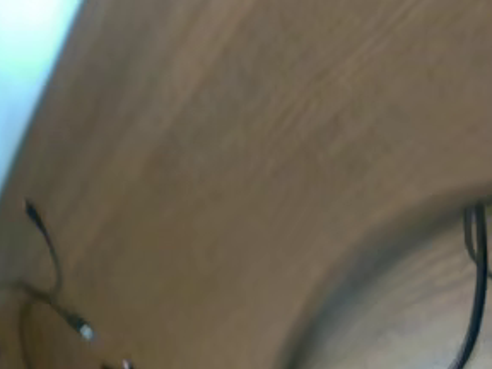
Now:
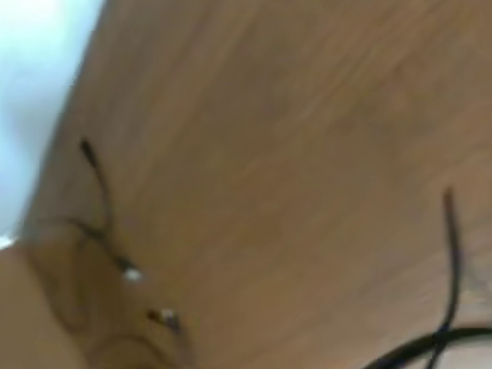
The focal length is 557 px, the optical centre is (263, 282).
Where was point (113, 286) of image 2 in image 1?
[63, 346]
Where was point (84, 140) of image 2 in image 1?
[29, 205]
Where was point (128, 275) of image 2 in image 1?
[81, 333]
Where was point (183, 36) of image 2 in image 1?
[132, 101]
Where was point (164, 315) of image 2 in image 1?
[121, 366]
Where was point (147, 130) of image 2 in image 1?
[97, 190]
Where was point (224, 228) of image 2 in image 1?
[179, 275]
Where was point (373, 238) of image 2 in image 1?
[323, 270]
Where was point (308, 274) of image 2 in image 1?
[264, 310]
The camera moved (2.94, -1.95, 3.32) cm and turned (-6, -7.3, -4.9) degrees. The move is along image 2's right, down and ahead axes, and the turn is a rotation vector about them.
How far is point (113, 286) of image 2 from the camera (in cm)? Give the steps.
In image 1: (63, 346)
Lens distortion: small
With the camera's turn undone = (63, 346) rotated by (6, 7.3, 4.9) degrees = (139, 273)
Disparity in x = 139 - 113 = 26 px
Pixels from centre = 139 - 263 = -124 px
Depth = (focal length × move right - pixels from centre × move ahead) / disparity = (557 × 2.94 - (-124) × 3.32) / 26 = (1637.58 - (-411.68)) / 26 = 2049.26 / 26 = 78.8 cm
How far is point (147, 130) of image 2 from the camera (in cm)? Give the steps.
In image 1: (97, 190)
Lens distortion: small
With the camera's turn undone = (97, 190) rotated by (6, 7.3, 4.9) degrees = (180, 121)
Disparity in x = 180 - 147 = 33 px
Pixels from centre = 180 - 263 = -83 px
Depth = (focal length × move right - pixels from centre × move ahead) / disparity = (557 × 2.94 - (-83) × 3.32) / 33 = (1637.58 - (-275.56)) / 33 = 1913.14 / 33 = 58.0 cm
